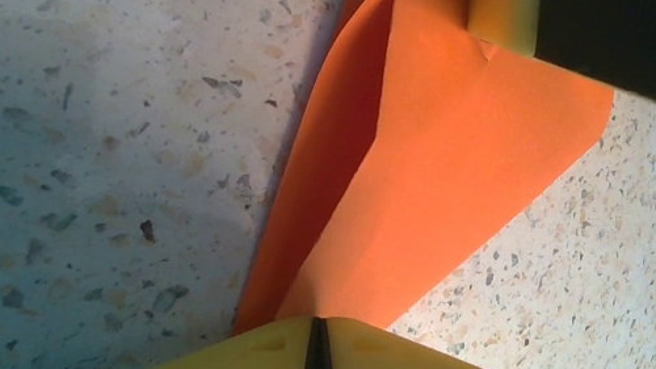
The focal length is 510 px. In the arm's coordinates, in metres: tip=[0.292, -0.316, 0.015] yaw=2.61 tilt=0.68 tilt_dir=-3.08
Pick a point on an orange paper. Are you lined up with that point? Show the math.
Orange paper: pixel (433, 134)
Spot straight below the gripper: (303, 329)
Error right in the image ≈ 0.032 m
Error up in the image ≈ 0.037 m
Image right, in the arm's axes = (cos(yaw), sin(yaw)) = (cos(2.61), sin(2.61)) = (-0.862, 0.507)
Image up, in the arm's axes = (-sin(yaw), cos(yaw)) = (-0.507, -0.862)
Move = error right × image right + error up × image up = 0.032 × (-0.862, 0.507) + 0.037 × (-0.507, -0.862) = (-0.046, -0.016) m
New position = tip + move = (0.292, -0.316) + (-0.046, -0.016) = (0.246, -0.332) m
Length of the move = √((-0.046)² + (-0.016)²) = 0.049 m
Lined up (within 0.02 m)? 0.049 ≥ 0.02, so no
